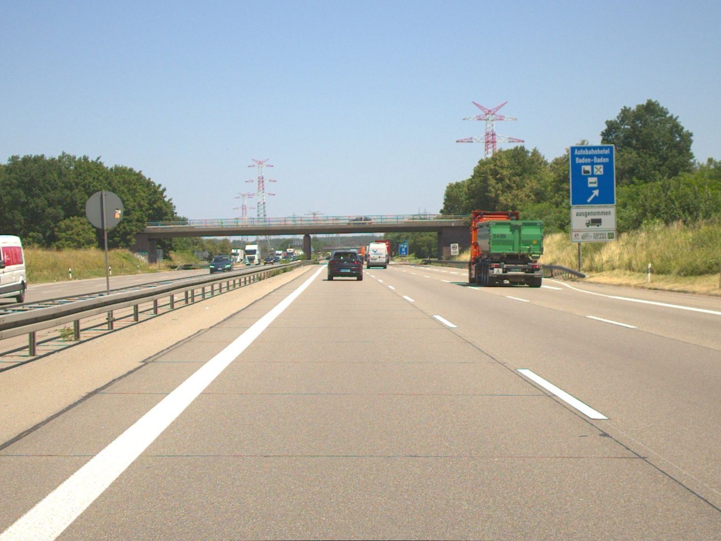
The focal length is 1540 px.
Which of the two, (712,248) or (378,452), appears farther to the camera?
(712,248)

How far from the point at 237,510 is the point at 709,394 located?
904 cm

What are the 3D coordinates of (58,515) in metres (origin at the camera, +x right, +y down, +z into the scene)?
(-1.75, 1.41, 8.94)

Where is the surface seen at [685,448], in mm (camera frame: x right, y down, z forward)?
(2581, 1403, 12278)

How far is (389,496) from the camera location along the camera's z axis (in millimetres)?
9663

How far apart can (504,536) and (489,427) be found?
523cm

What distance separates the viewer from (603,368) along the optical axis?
20323mm

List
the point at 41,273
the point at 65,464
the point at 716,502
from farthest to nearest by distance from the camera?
the point at 41,273
the point at 65,464
the point at 716,502

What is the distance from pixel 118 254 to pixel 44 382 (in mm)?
12761

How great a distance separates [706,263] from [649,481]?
59.9 meters

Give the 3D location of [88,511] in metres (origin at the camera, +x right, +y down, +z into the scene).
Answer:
(-1.60, 1.40, 9.06)

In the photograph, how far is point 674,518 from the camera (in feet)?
29.1

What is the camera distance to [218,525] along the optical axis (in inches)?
337

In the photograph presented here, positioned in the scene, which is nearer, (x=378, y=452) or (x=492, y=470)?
(x=492, y=470)

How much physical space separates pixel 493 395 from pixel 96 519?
8.39m

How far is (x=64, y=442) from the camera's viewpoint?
1238 cm

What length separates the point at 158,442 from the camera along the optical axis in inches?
486

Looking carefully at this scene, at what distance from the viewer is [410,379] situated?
60.5 feet

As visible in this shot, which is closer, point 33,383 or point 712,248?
point 33,383

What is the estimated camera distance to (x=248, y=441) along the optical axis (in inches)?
489

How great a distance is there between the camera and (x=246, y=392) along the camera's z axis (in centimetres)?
1671

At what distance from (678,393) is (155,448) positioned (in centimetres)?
724

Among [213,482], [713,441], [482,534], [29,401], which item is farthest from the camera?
[29,401]
